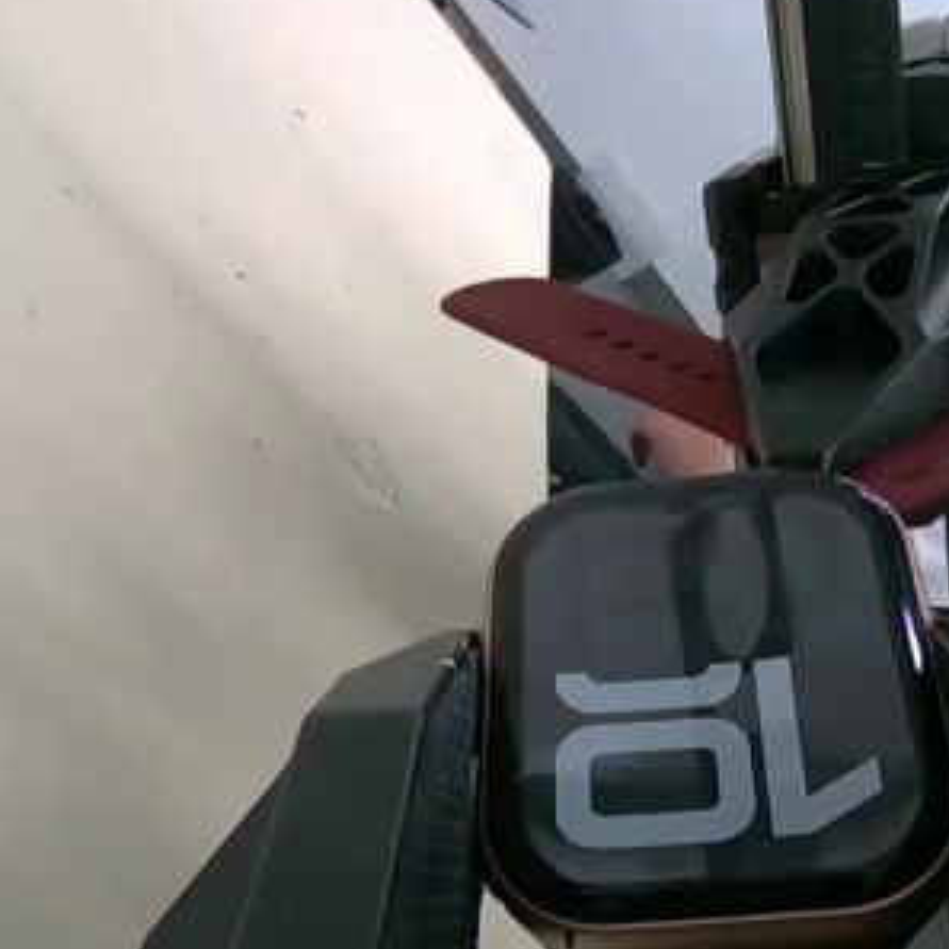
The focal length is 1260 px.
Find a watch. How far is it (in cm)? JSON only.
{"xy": [717, 762], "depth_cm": 8.8}
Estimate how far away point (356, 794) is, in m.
0.074
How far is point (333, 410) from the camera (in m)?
0.308
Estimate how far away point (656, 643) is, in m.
0.095
